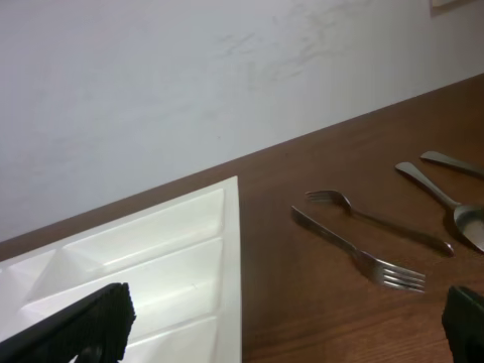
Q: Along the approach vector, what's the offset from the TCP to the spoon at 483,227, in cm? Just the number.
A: 17.6
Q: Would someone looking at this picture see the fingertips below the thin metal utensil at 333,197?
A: yes
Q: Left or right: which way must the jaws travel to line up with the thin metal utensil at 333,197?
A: right
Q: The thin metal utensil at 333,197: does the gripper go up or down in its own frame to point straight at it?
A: down
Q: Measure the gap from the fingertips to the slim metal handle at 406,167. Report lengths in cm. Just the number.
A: 36.6
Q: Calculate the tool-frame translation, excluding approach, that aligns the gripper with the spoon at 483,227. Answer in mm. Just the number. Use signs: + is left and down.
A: (-177, 88)
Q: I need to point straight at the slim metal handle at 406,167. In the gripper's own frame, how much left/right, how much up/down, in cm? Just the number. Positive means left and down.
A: (-15.6, 8.9)
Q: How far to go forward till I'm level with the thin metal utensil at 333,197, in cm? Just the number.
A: 30.2
